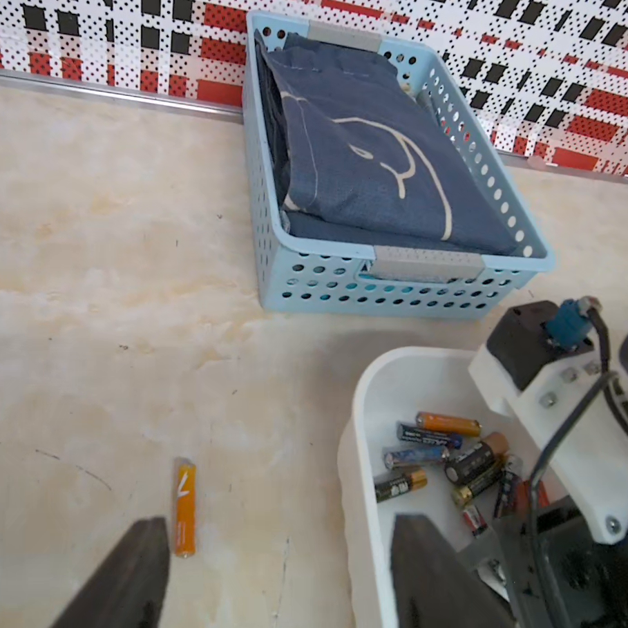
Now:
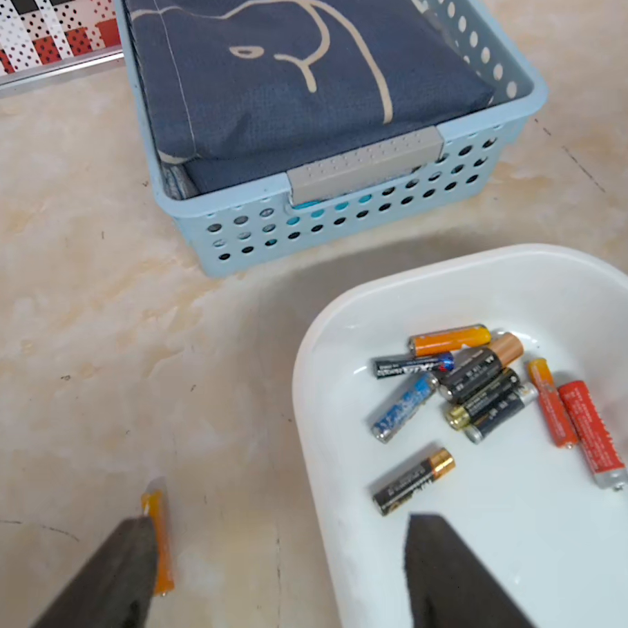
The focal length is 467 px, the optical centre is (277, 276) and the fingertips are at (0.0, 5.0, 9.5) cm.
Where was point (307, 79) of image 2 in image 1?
[400, 188]
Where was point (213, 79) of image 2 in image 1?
[336, 160]
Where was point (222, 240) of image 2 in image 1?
[295, 280]
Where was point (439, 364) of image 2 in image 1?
[450, 443]
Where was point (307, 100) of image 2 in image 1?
[397, 202]
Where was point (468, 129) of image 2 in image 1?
[501, 265]
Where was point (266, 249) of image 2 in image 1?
[318, 301]
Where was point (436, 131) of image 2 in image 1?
[480, 258]
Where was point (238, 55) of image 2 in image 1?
[355, 152]
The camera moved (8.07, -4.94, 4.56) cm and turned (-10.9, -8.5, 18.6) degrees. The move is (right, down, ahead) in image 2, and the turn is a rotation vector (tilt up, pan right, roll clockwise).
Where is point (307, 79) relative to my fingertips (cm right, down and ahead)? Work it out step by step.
In image 1: (400, 188)
Lens distortion: small
Without the rotation = (400, 188) rotated by (10.9, 8.5, -18.6) degrees = (433, 34)
Shift in x = 433 - 307 = 126 px
Pixels from centre = 433 - 277 = 156 px
Depth = (focal length * move right - pixels from centre * move ahead) / shift = (467 * 8.07 - 156 * 4.56) / 126 = (3768.69 - 711.36) / 126 = 3057.33 / 126 = 24.3 cm
Right of the camera: about 1.5 cm
Down from the camera: about -9.6 cm
Offset = (right, down, depth) - fingertips = (1.5, -9.6, 24.3) - (0.0, 5.0, 9.5) = (1.5, -14.6, 14.8) cm
Between the fingers? no
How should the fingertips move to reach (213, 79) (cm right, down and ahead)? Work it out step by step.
In image 1: (336, 160)
Lens distortion: small
Without the rotation = (336, 160) rotated by (10.9, 8.5, -18.6) degrees = (354, 30)
Shift in x = 354 - 213 = 141 px
Pixels from centre = 354 - 277 = 77 px
Depth = (focal length * move right - pixels from centre * move ahead) / shift = (467 * 8.07 - 77 * 4.56) / 141 = (3768.69 - 351.12) / 141 = 3417.57 / 141 = 24.2 cm
Right of the camera: about -3.4 cm
Down from the camera: about -9.7 cm
Offset = (right, down, depth) - fingertips = (-3.4, -9.7, 24.2) - (0.0, 5.0, 9.5) = (-3.4, -14.7, 14.7) cm
Between the fingers? no
